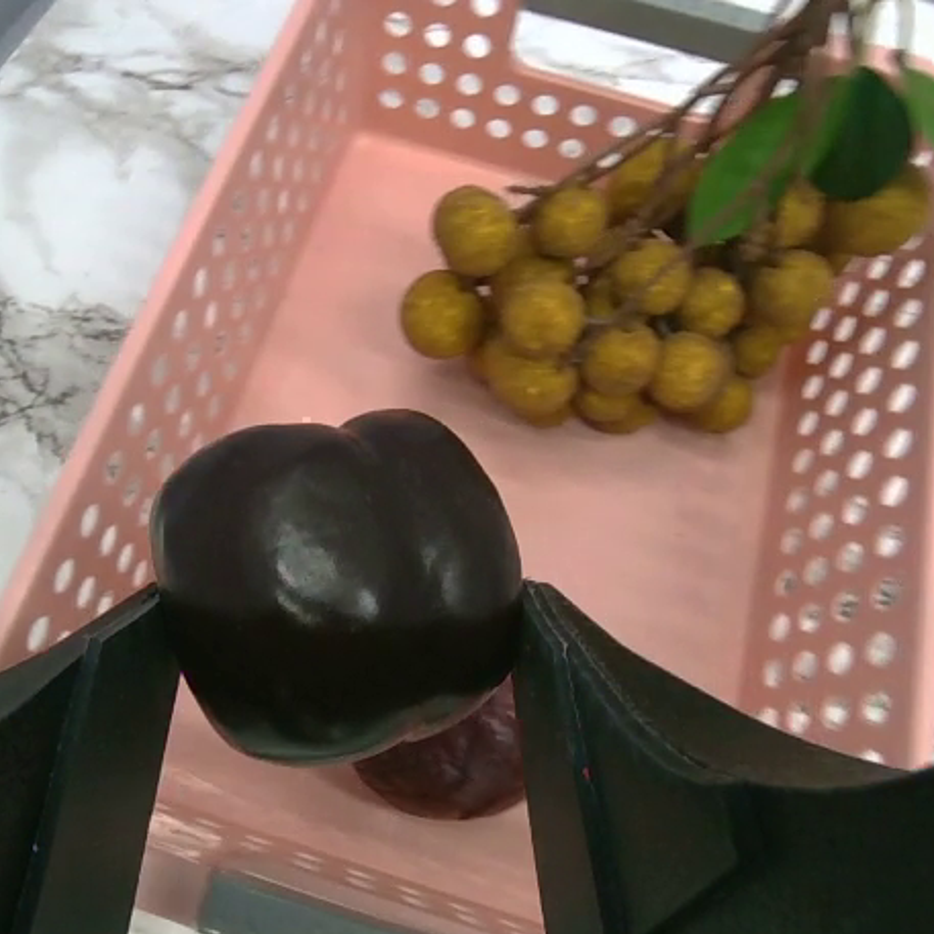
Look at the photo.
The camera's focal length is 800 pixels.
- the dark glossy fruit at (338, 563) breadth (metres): 0.058
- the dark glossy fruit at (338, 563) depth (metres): 0.117
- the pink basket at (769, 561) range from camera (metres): 0.267
